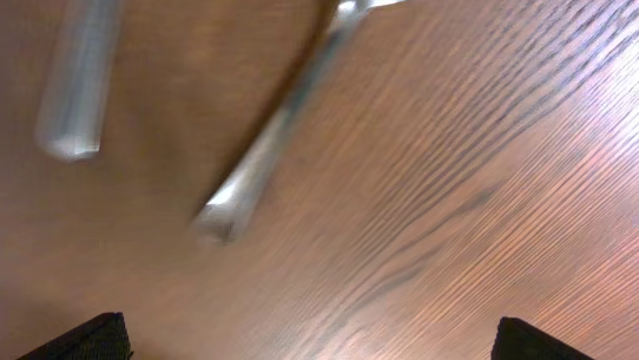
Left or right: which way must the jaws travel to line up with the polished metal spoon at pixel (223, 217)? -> I'd say left.
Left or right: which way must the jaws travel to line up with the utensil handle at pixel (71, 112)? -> I'd say left.
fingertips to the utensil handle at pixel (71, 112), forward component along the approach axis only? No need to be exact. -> The utensil handle at pixel (71, 112): 97mm.
